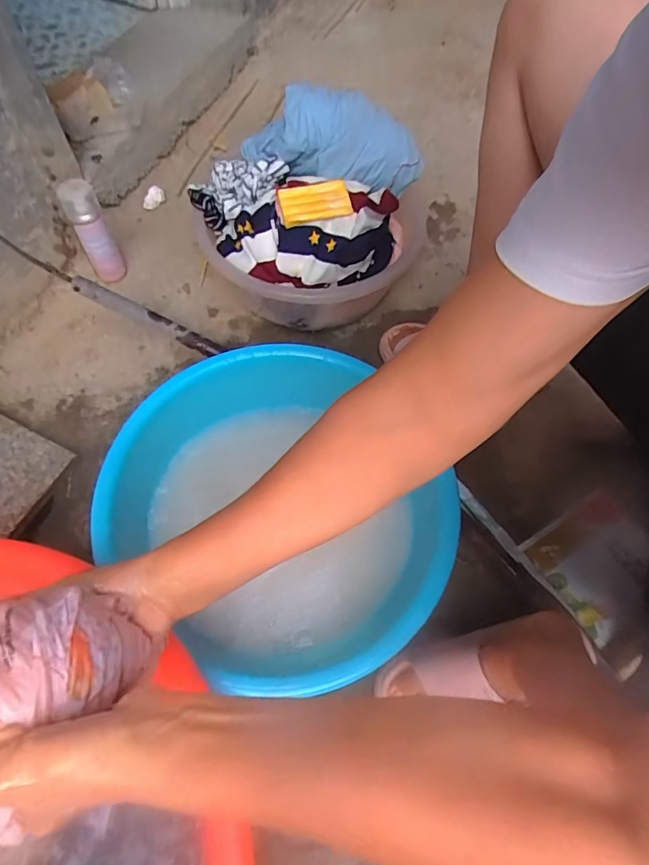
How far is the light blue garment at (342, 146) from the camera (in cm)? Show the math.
Endpoints: (243, 142), (419, 178)
Real size ≈ 26.8 cm
Size in the image = √((419 - 243)² + (178 - 142)²) = 180 px
Focal length ≈ 480 px
Distance from the camera = focal length × real size / size in the image = 480 × 26.8 / 180 = 71.5 cm
